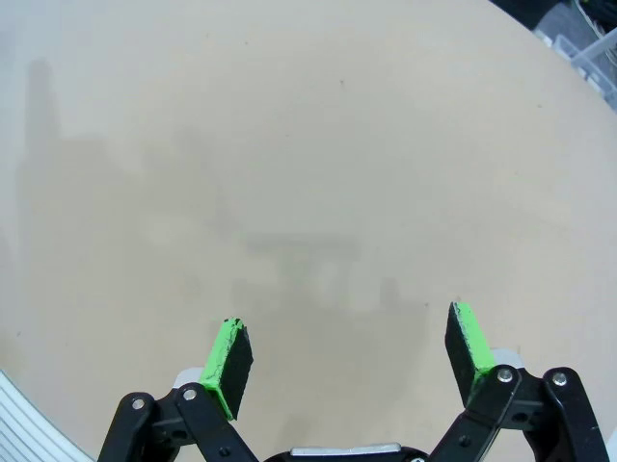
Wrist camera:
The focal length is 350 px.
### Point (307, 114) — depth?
about 9.6 inches

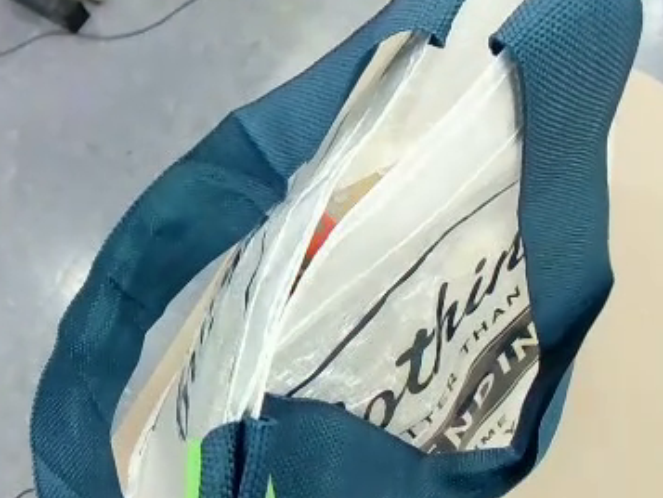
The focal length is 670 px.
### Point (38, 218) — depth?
about 50.1 inches

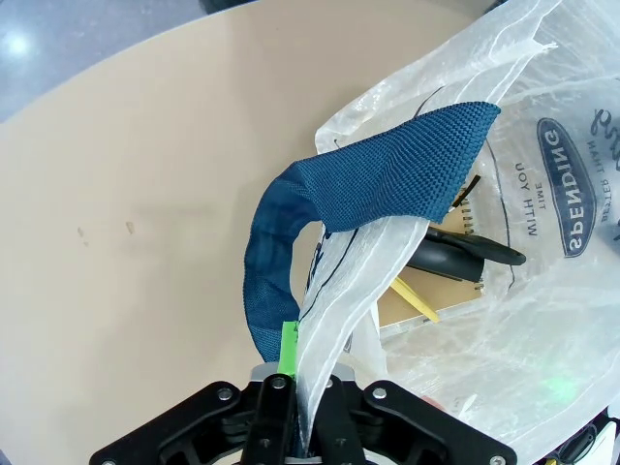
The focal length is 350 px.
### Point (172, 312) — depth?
about 14.0 inches

